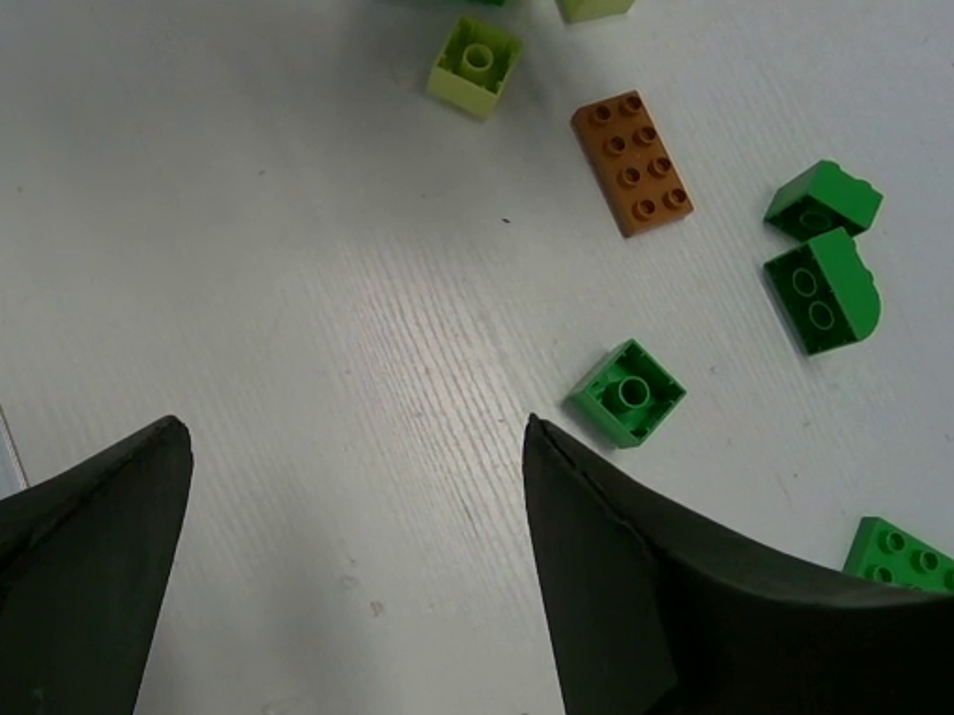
Prompt: After a pan to centre the green lego at pixel <627, 392> that goes twice as far as needed, on which side of centre does the green lego at pixel <627, 392> end up, left or right?
Response: left

Prompt: For a loop over y counting down from height-1 in top-left-origin pixel coordinates, which is reached first, the green lego at pixel <627, 392> or the orange-brown lego at pixel <633, 161>?
Response: the green lego

Prompt: If the items were listed from top to bottom as they appear in the image, would the green lego at pixel <627, 392> come before the orange-brown lego at pixel <633, 161>?
Response: no

Prompt: Say the green lego at pixel <627, 392> is blown rightward. Does it drift toward the middle or the edge of the image?
Response: the edge

Prompt: In normalised coordinates running from -1 at the left edge to +1 at the right edge, is the orange-brown lego at pixel <633, 161>'s horizontal coordinate negative or positive?
Response: positive

